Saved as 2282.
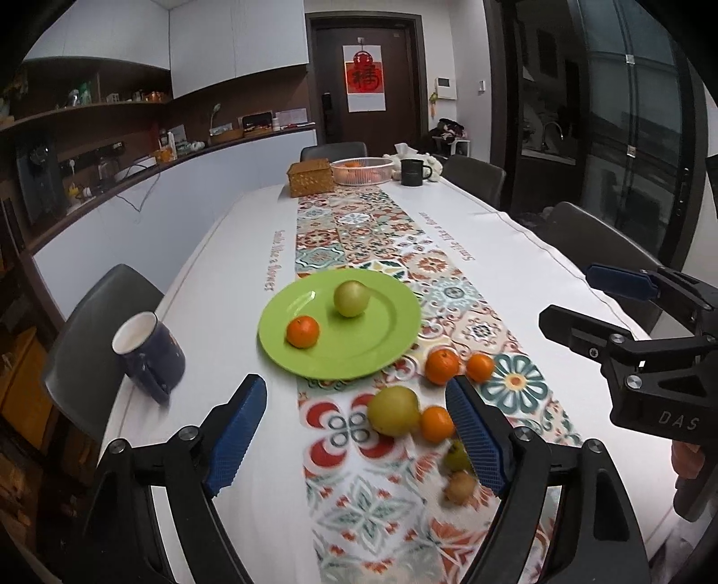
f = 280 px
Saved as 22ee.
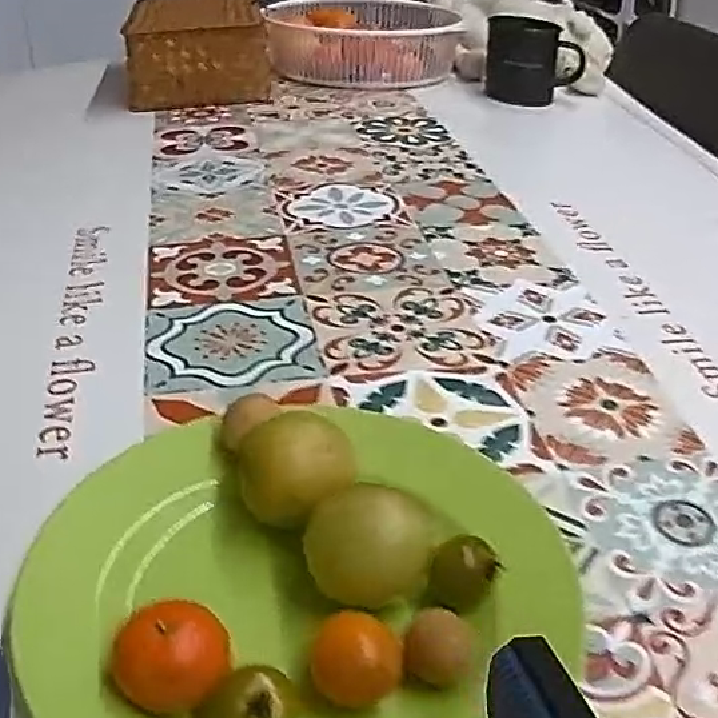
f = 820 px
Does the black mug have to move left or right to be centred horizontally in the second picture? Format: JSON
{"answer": "left"}
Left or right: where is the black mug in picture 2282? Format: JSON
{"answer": "left"}
